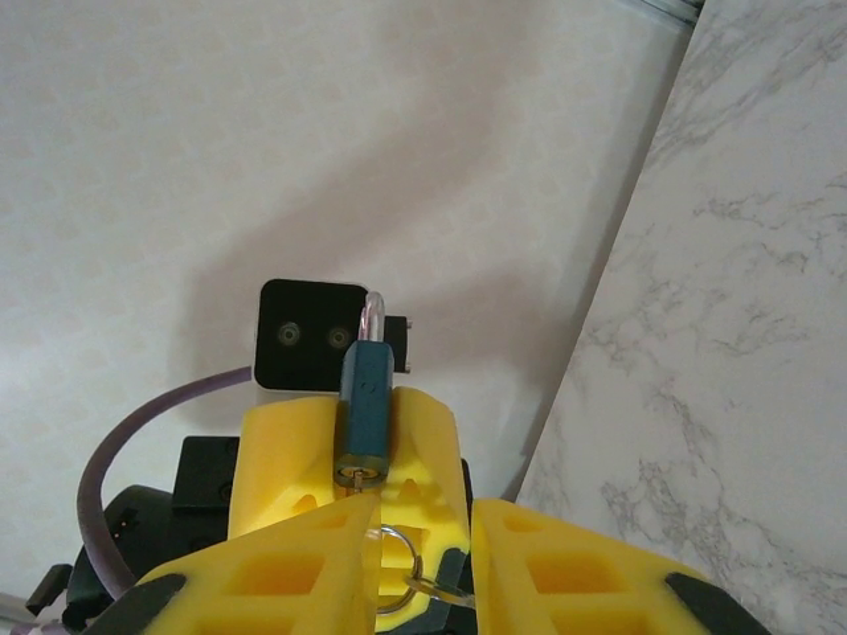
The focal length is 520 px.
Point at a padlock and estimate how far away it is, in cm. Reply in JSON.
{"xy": [364, 392], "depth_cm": 10.1}
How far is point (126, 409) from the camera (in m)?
0.623
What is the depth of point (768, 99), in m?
0.425
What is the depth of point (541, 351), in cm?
69.2
